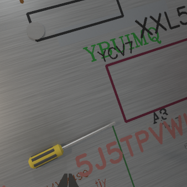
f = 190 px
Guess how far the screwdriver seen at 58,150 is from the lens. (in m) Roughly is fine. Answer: Close to 0.23 metres.
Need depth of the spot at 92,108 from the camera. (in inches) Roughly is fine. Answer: Approximately 10 inches.
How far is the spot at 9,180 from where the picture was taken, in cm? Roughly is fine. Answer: Estimated at 23 centimetres.
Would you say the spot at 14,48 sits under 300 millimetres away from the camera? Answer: yes
